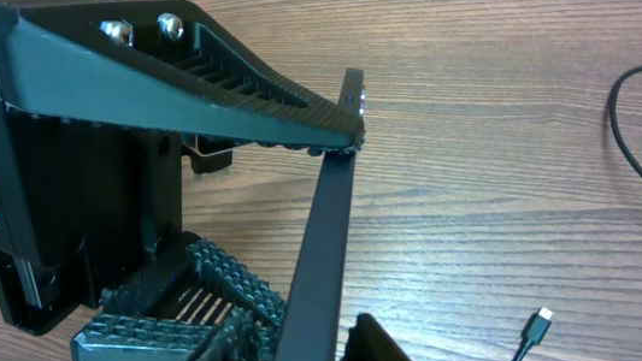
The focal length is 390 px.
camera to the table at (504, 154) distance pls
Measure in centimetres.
approx. 35.6 cm
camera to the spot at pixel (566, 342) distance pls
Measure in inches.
approx. 11.1 in
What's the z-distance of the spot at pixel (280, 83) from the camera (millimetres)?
approx. 107 mm
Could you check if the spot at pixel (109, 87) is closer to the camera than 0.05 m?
no
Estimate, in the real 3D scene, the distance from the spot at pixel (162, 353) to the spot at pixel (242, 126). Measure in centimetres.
approx. 8.6 cm
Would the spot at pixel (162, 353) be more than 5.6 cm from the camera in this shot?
yes
